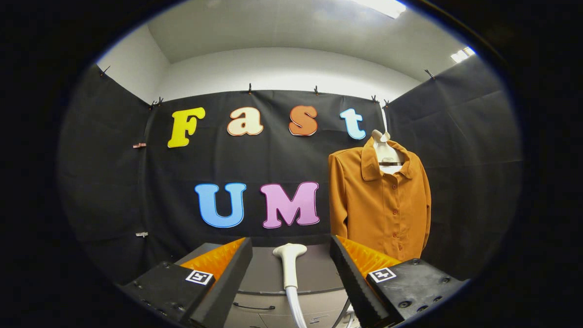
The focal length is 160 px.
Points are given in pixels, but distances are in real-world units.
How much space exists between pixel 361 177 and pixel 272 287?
46.1 centimetres

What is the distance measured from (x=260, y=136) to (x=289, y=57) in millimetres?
1057

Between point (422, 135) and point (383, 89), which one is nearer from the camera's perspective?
point (422, 135)

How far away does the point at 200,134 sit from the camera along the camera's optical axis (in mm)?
925

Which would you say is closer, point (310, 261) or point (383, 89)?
point (310, 261)

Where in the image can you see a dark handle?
(253, 307)

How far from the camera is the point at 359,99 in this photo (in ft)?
4.119

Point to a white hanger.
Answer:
[386,153]

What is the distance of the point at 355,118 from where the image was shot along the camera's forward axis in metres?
1.186

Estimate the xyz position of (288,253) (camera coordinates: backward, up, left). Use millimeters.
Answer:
(-425, -318, 11)

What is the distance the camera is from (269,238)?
2.864ft

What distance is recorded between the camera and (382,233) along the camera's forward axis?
43.0 centimetres

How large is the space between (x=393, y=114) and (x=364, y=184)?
1174 mm

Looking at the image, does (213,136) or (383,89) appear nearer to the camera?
(213,136)

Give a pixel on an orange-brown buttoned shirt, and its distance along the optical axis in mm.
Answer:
(380, 201), 460 mm

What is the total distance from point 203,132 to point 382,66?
222.4 centimetres

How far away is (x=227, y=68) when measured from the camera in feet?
3.660

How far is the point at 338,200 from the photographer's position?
46.8 centimetres

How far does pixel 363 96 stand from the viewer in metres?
1.288

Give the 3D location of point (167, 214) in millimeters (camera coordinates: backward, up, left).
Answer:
(-782, -367, 823)
